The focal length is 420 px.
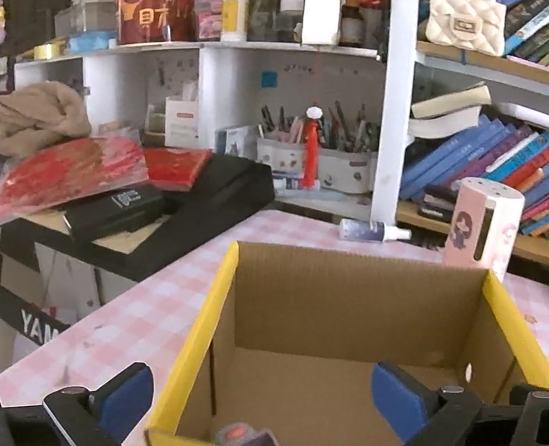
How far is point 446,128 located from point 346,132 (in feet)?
0.92

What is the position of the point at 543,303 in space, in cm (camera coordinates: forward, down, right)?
(50.8, 10.6, 39.4)

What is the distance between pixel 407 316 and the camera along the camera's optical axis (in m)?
0.36

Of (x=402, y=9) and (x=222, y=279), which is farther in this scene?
(x=402, y=9)

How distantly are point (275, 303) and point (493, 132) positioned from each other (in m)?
0.51

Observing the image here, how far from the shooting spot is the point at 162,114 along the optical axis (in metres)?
1.04

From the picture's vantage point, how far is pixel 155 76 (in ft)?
3.77

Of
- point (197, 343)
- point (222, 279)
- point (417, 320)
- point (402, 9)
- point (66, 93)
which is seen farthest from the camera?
point (66, 93)

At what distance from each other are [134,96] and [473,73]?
0.91 meters

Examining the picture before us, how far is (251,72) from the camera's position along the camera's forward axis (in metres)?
0.97

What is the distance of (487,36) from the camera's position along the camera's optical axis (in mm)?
513

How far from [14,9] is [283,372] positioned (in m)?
1.86

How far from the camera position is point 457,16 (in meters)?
0.52

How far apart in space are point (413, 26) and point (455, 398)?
60.6 centimetres

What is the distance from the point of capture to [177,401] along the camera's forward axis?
19.5 centimetres

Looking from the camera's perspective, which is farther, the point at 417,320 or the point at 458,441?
the point at 417,320

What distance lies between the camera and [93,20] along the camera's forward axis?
3.040 feet

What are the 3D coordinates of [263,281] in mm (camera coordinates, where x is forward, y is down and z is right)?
(372, 53, -10)

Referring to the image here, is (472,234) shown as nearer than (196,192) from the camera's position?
Yes

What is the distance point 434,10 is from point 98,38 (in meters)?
0.82

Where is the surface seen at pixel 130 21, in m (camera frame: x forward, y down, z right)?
(0.812, -0.458, -0.314)

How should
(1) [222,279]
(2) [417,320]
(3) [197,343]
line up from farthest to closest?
(2) [417,320], (1) [222,279], (3) [197,343]

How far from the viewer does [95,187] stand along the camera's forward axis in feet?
2.25
